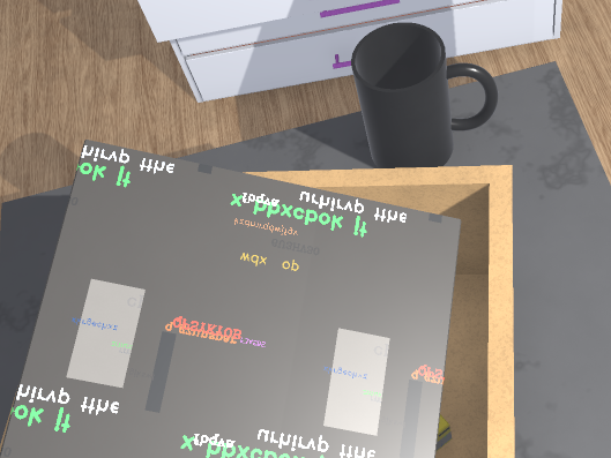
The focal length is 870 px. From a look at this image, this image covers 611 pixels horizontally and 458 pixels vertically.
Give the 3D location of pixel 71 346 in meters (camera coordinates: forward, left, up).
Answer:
(0.430, 0.117, -0.059)

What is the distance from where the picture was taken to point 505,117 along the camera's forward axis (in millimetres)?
724

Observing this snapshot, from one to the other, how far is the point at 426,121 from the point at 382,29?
0.255ft

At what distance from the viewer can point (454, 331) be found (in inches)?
24.60

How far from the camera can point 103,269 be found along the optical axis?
44.5 cm

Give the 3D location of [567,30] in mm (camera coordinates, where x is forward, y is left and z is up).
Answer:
(1866, -561, 425)

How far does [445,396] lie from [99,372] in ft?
0.875

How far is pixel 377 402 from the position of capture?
0.447 m

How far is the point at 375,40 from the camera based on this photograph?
663 mm

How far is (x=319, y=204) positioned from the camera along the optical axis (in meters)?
0.476

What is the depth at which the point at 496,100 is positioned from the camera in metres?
0.663

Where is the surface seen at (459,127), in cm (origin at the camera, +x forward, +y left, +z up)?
(69.3, -12.3, 8.1)

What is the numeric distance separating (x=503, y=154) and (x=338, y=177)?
19.2cm

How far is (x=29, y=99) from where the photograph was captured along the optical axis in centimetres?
208.8

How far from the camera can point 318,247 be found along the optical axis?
1.536 ft
